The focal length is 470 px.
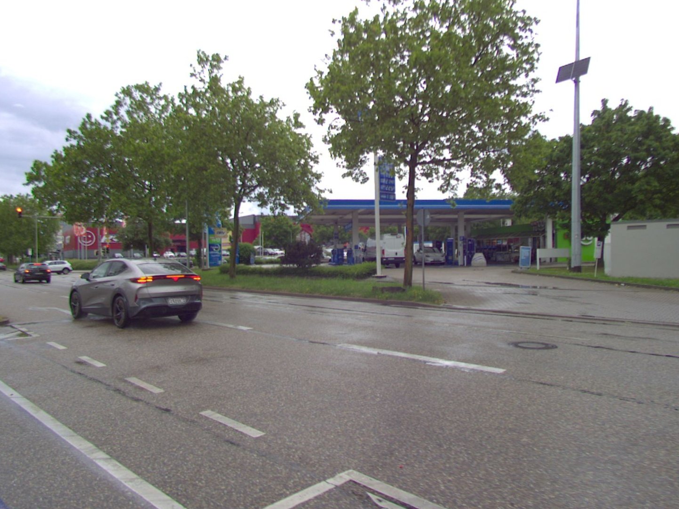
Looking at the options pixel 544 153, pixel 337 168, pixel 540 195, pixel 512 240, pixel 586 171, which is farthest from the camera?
pixel 512 240

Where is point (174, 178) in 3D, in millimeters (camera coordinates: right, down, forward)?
(-10015, -4465, 28814)

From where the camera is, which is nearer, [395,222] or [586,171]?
[586,171]

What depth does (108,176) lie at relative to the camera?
3500 cm

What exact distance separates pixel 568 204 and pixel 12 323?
101 feet

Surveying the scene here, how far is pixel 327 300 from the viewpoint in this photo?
18.6 meters

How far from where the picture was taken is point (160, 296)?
9931 millimetres

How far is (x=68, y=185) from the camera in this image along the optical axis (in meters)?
31.1

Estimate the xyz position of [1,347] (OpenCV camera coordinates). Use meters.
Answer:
(-6.24, 1.67, 8.81)

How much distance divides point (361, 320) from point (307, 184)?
17.0m

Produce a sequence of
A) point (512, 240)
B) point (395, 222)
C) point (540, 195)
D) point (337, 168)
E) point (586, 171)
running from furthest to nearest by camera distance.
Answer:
point (395, 222) > point (512, 240) > point (540, 195) > point (586, 171) > point (337, 168)

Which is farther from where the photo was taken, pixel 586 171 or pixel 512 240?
pixel 512 240

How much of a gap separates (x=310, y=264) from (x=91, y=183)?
15.4 m

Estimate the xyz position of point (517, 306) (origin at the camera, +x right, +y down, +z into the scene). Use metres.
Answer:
(5.56, 1.57, 14.54)

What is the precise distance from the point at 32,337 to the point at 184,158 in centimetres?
1743

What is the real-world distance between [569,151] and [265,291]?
19835 millimetres

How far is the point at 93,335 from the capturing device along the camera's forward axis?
10026 mm

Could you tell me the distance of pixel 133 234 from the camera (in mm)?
68311

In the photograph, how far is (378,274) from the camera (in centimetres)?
2553

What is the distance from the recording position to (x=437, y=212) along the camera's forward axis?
128 feet

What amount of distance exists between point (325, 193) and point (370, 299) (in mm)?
13238

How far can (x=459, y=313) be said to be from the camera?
13822mm

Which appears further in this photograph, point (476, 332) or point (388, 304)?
point (388, 304)
